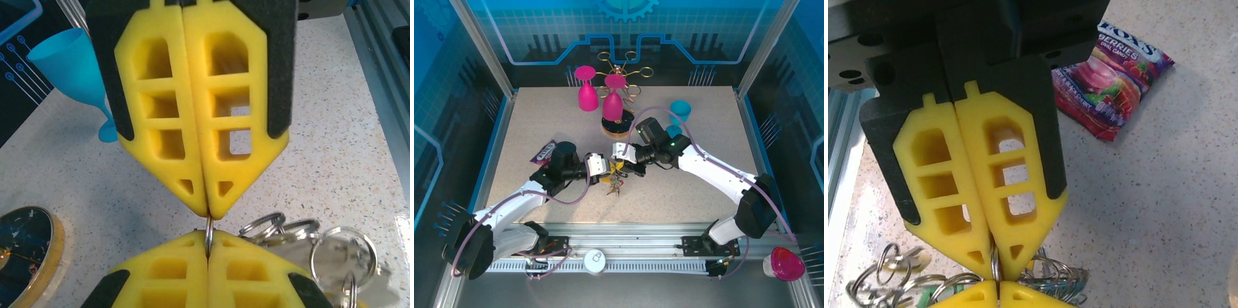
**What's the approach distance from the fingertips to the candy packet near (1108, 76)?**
~29.0 cm

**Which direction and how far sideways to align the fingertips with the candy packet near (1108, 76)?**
Right 12.6 cm

